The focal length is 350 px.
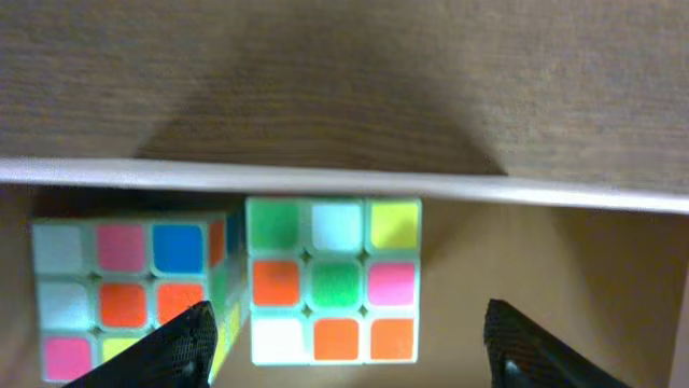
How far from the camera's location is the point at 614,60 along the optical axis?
166 mm

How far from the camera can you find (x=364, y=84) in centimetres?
16.5

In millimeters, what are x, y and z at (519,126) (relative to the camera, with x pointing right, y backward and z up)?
(86, -168, 32)

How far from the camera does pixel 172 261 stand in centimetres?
11.1

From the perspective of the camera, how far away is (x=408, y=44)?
0.536ft

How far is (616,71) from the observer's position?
0.545 feet

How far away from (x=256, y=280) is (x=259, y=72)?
0.099 metres

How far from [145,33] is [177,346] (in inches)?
5.85

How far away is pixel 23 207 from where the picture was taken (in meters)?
0.168

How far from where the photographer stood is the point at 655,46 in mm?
165

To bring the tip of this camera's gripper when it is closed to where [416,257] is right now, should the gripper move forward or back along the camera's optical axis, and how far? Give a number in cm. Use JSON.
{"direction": "forward", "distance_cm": 1.9}

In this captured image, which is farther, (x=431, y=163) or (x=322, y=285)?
(x=431, y=163)

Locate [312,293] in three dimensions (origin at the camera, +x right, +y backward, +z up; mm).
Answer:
(-9, -113, -33)

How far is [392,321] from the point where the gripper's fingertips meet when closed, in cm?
2.8

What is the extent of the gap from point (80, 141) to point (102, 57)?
4.1cm

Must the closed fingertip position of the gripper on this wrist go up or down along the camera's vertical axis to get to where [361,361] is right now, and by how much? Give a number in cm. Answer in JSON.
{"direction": "down", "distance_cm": 2.1}

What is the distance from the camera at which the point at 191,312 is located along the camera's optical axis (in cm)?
8.3

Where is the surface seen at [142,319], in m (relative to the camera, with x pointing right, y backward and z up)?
(-0.065, -0.113, -0.041)

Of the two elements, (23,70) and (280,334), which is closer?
(280,334)

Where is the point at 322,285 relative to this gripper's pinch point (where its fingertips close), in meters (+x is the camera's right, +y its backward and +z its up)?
(-0.006, -0.018, 0.005)

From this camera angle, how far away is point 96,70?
6.40 inches

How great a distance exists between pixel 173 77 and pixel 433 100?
123 mm

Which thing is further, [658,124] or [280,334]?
[658,124]

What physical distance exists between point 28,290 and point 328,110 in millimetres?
173

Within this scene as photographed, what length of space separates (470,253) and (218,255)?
0.119 meters
